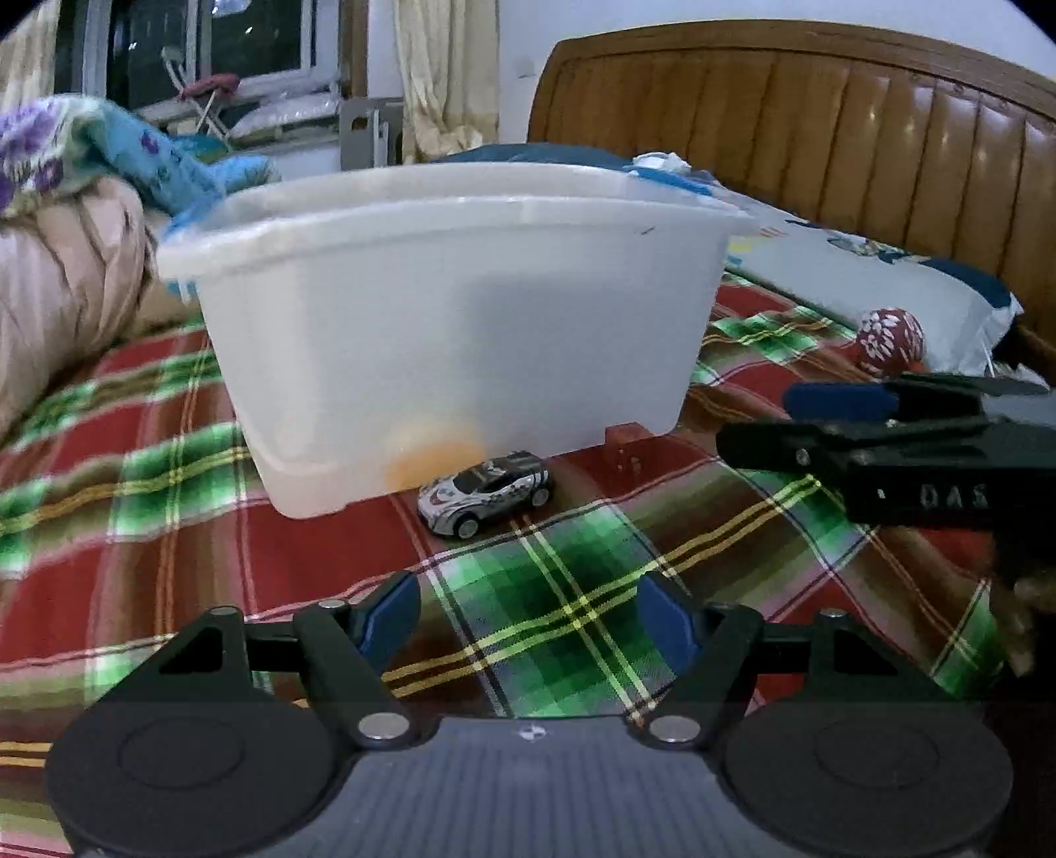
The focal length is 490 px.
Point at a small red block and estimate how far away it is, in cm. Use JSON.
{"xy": [624, 439], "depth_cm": 23.8}
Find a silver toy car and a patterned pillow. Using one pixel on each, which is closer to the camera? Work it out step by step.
Silver toy car: pixel (485, 492), depth ≈ 19.8 cm
Patterned pillow: pixel (878, 270), depth ≈ 45.8 cm
Depths: 19.8 < 45.8
Closer to the camera: silver toy car
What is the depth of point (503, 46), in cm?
147.3
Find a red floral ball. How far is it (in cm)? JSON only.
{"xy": [891, 337], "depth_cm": 32.9}
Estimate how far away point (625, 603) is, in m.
0.179
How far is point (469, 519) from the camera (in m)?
0.196
